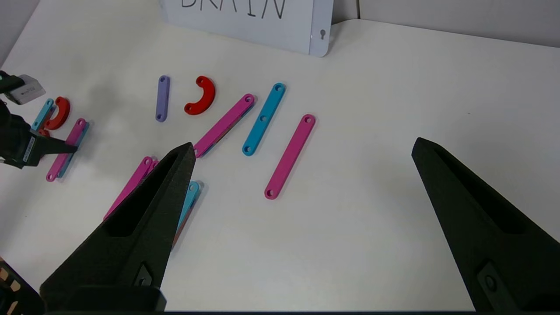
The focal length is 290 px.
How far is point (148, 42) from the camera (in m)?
0.551
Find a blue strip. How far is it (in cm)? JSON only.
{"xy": [278, 89], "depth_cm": 43.1}
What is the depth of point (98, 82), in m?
0.569
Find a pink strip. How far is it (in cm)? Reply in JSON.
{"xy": [306, 125], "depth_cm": 39.5}
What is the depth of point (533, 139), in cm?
31.2
